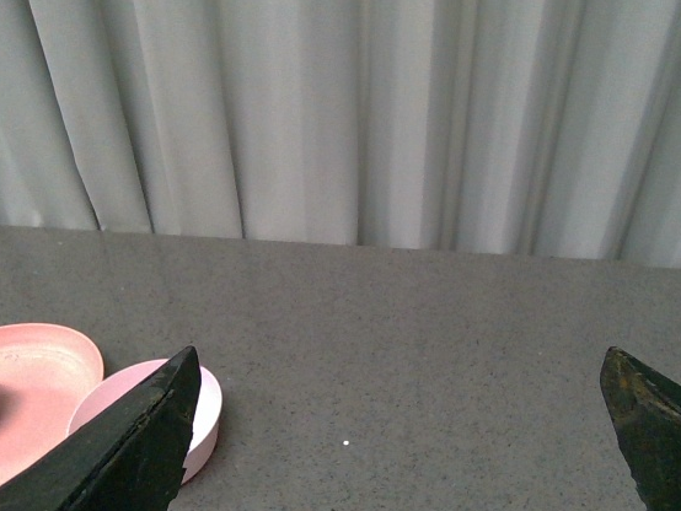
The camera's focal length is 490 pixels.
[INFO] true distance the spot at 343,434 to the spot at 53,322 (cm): 37.9
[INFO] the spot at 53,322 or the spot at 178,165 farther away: spot at 178,165
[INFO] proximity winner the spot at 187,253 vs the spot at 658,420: spot at 658,420
